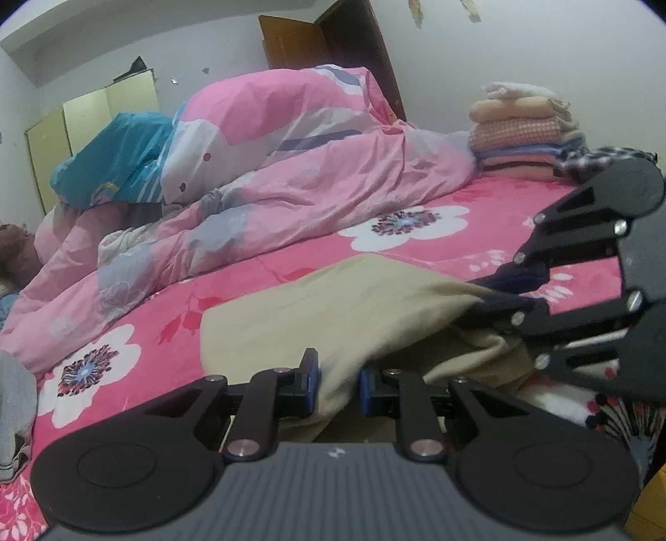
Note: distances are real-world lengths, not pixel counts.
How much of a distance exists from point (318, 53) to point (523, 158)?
8.018 feet

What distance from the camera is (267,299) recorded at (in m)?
0.295

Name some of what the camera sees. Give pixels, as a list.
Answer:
- beige garment (375,300)

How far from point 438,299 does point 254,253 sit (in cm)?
48.8

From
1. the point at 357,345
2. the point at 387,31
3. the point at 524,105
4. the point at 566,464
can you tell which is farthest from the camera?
the point at 387,31

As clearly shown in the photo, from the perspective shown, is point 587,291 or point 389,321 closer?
point 389,321

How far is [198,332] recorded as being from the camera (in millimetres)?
380

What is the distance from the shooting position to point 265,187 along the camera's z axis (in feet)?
2.206

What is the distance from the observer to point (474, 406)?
7.4 cm

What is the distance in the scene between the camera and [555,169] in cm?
55.1

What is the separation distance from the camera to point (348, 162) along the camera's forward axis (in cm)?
68.7

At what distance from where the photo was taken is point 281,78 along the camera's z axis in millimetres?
685

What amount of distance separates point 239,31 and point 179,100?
2.741 ft

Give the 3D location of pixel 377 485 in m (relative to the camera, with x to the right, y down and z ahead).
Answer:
(0.008, 0.036, 0.048)

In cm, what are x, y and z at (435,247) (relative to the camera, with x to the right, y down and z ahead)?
(14.0, -5.3, 41.6)

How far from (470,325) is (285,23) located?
289.2 cm

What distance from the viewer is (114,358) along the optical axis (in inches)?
14.42
